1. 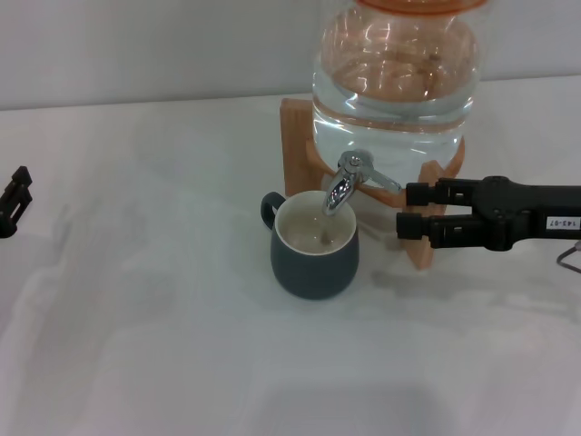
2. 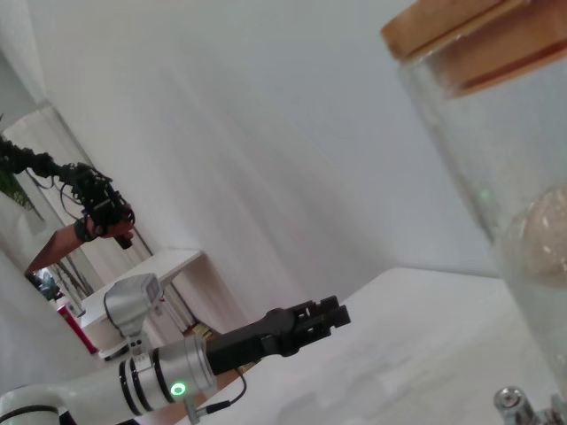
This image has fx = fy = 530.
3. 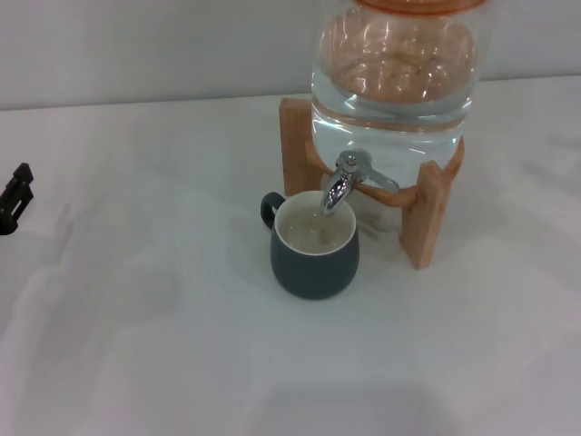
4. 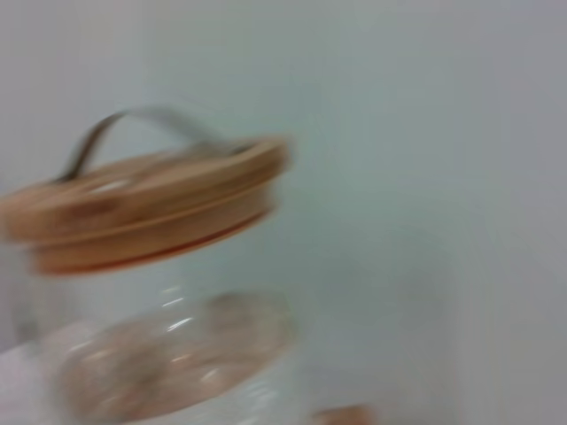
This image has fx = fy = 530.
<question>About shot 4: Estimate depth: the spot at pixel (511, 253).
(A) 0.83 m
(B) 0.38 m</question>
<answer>B</answer>
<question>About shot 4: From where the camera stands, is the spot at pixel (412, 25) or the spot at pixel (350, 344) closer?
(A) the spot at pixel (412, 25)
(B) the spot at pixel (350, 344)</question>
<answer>A</answer>
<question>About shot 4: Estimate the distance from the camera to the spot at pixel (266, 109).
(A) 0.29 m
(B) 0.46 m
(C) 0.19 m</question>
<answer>B</answer>
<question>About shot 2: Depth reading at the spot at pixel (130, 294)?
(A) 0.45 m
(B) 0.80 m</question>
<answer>A</answer>
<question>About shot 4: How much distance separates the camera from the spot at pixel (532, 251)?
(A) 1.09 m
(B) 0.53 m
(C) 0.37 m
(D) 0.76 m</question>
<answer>C</answer>
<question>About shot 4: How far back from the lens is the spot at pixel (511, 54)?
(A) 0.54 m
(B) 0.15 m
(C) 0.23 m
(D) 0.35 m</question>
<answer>D</answer>
